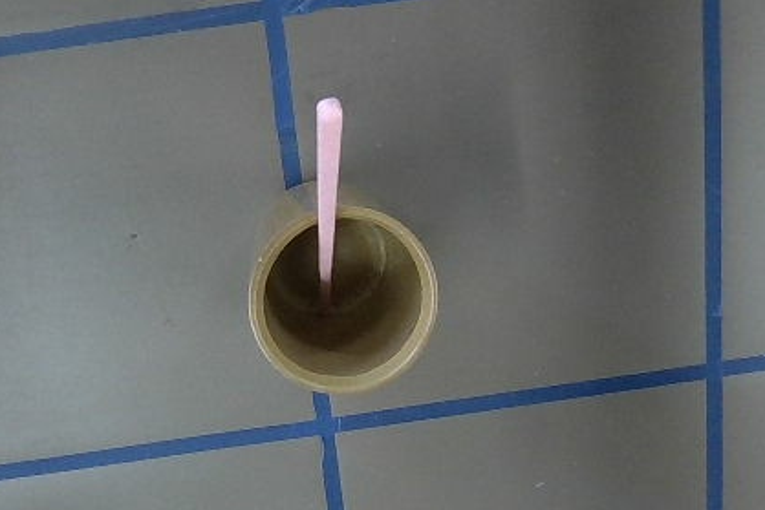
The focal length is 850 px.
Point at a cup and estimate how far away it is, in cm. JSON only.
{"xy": [359, 342], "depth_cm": 42.3}
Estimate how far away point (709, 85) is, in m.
0.472
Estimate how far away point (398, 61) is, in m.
0.460
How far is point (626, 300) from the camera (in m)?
0.502
